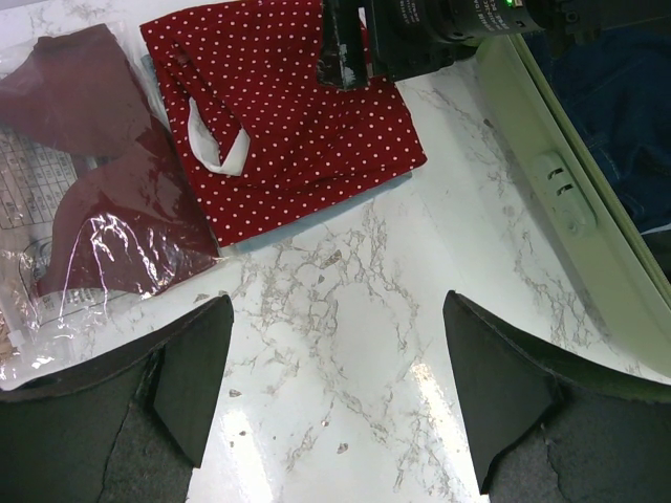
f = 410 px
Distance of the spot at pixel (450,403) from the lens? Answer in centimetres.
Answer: 36.7 centimetres.
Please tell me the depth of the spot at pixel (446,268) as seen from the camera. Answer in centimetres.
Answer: 40.5 centimetres.
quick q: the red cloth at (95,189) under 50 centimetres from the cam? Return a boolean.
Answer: True
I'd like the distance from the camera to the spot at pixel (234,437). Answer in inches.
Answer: 13.6 inches.
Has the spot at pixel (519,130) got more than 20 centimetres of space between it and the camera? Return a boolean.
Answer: True
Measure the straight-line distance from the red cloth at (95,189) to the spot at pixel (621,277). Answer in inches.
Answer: 17.8 inches.
